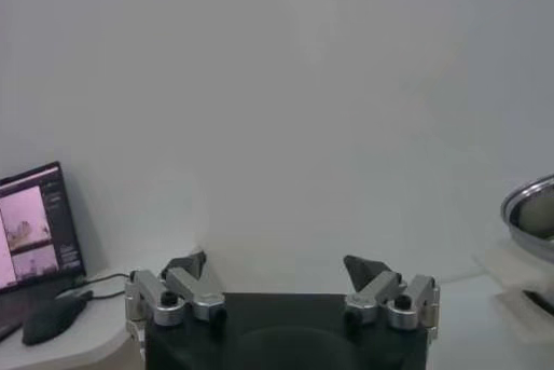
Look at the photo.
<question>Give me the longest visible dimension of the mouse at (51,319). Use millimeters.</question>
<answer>approx. 115 mm</answer>
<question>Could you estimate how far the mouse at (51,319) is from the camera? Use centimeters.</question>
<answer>approx. 49.6 cm</answer>
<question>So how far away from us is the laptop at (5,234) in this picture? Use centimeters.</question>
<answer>approx. 77.5 cm</answer>
